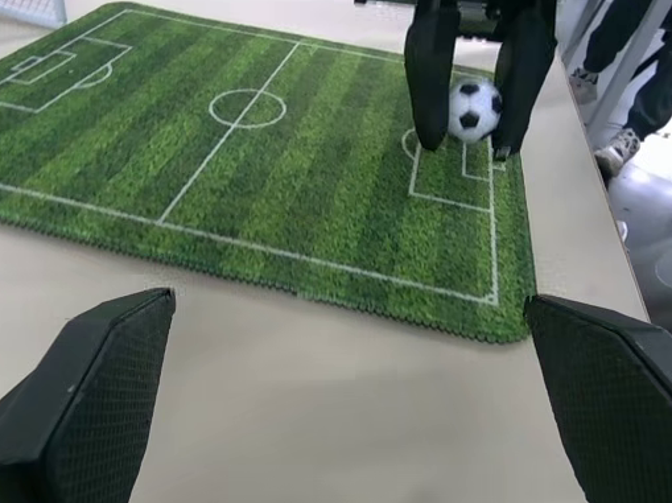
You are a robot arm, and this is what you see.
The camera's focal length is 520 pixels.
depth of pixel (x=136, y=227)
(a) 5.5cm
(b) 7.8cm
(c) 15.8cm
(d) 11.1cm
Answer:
c
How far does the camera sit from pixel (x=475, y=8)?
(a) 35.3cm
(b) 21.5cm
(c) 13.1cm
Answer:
b
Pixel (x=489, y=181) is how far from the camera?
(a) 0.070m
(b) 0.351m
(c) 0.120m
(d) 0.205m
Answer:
d
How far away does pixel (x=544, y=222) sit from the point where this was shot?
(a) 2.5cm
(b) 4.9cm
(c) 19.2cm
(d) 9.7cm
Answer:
c
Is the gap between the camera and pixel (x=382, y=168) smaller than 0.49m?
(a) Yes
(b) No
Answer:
a
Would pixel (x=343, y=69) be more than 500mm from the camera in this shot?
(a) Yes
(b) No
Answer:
b
